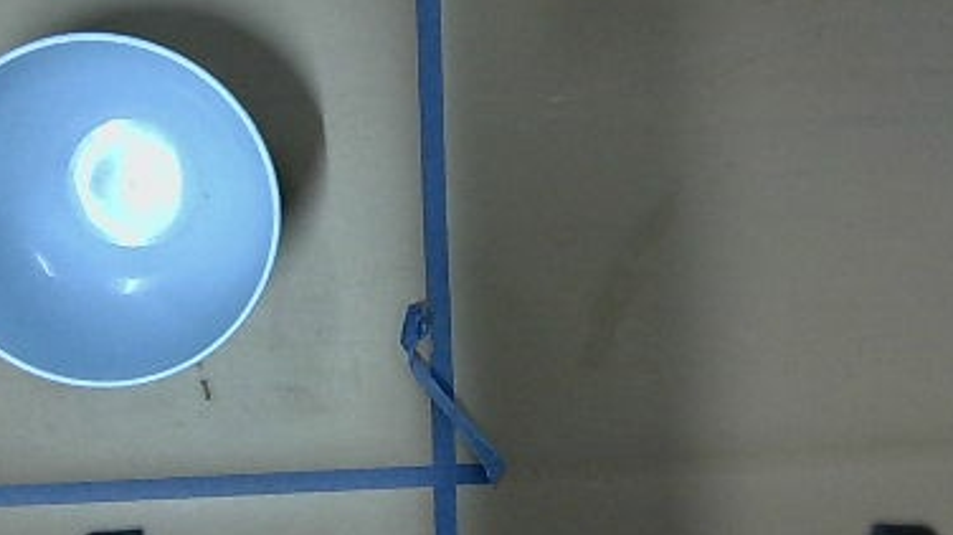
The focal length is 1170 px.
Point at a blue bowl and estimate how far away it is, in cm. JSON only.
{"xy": [97, 196], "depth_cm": 49.0}
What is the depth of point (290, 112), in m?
0.49
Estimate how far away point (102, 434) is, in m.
0.51
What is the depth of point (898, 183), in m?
0.49
